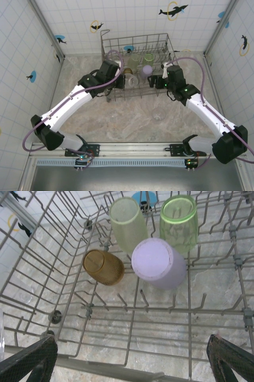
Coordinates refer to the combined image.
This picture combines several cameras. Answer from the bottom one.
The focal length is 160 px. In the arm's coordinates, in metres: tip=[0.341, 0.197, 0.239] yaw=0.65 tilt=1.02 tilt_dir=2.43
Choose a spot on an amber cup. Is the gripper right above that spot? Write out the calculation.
Amber cup: at (104, 266)
Going straight down, the gripper lands at: (172, 366)
Offset right in the picture ≈ -0.093 m
Offset up in the picture ≈ 0.169 m
Picture right, in the arm's axes = (cos(yaw), sin(yaw)) = (cos(0.65), sin(0.65)) = (0.796, 0.605)
Picture up, in the arm's axes = (-sin(yaw), cos(yaw)) = (-0.605, 0.796)
Move = offset right × picture right + offset up × picture up = -0.093 × (0.796, 0.605) + 0.169 × (-0.605, 0.796) = (-0.176, 0.078) m
Target = tip + move = (0.341, 0.197) + (-0.176, 0.078) = (0.165, 0.275) m
Length of the move = √((-0.176)² + 0.078²) = 0.193 m
Lined up (within 0.02 m)? 0.193 ≥ 0.02, so no
